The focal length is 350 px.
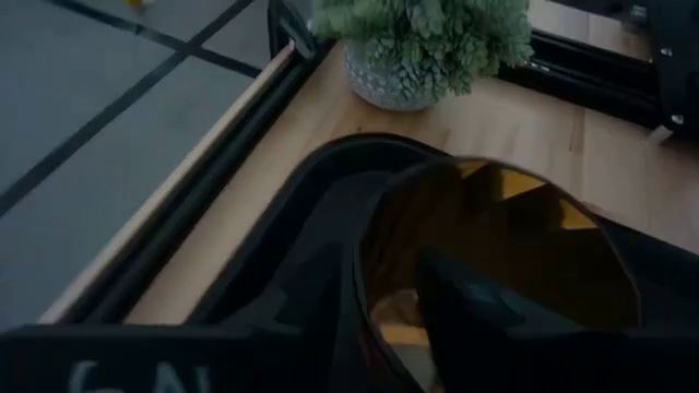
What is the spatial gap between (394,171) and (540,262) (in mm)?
142

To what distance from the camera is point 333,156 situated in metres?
0.240

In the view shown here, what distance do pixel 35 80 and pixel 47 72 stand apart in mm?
52

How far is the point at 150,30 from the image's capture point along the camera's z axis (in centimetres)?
153.9

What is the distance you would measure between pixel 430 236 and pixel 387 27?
14.6cm

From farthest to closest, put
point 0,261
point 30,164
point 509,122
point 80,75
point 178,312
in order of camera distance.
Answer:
1. point 80,75
2. point 30,164
3. point 0,261
4. point 509,122
5. point 178,312

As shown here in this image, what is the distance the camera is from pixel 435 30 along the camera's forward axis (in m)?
0.199

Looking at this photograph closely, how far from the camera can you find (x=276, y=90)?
0.281 m

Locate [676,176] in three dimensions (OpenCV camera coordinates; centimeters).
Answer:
(26.2, -1.9, 28.3)

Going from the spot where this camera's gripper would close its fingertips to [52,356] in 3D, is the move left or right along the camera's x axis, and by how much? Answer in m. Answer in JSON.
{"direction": "left", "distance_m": 0.039}

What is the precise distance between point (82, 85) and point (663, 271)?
5.613 feet

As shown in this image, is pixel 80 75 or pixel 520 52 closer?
pixel 520 52

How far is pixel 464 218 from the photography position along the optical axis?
0.400 ft

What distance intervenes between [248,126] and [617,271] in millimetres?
231

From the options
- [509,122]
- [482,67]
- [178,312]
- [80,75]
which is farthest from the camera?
[80,75]

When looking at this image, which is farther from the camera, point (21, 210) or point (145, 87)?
point (145, 87)

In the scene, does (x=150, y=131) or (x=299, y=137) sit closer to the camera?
(x=299, y=137)

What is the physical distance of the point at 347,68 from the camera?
0.915ft

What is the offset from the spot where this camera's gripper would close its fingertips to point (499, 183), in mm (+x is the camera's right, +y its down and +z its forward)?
(38, -24, 5)

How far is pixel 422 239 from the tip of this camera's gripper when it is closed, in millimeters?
20

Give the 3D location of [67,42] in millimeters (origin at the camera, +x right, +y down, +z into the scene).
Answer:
(-1176, -651, 1442)

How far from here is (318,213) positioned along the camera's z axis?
23.4 centimetres

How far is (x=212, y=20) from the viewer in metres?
1.608

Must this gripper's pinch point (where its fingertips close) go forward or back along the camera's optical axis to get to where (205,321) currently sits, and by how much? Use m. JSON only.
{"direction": "forward", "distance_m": 0.066}

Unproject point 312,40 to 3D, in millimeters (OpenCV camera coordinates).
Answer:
(-33, -132, 293)

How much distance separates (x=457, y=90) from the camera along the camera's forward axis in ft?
0.797

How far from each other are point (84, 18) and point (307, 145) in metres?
1.879
